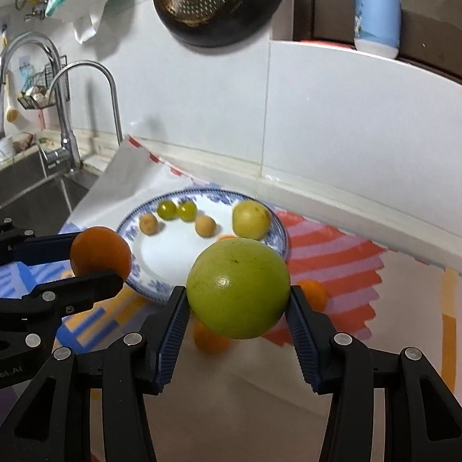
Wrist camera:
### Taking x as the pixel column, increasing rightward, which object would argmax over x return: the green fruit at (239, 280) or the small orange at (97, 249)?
the green fruit

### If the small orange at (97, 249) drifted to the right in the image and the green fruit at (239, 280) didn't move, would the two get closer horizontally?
yes

